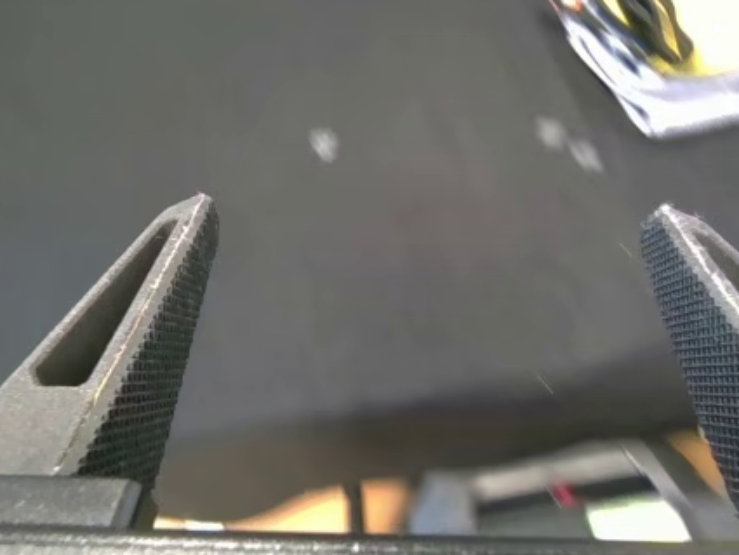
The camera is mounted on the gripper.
> Taking depth into account, what's the distance between point [119, 376] and the grey towel at [701, 94]? Tell me briefly.
Estimated: 0.604 metres.
> depth of the grey towel at [701, 94]
Answer in a sentence.
It's about 0.531 metres away.
> Could you figure out which of point [503, 496] and point [256, 261] is farther away? Tell me briefly.
Farther: point [256, 261]
> How far from point [503, 496] is point [699, 340]? Answer in a sentence.
My estimate is 0.286 metres.
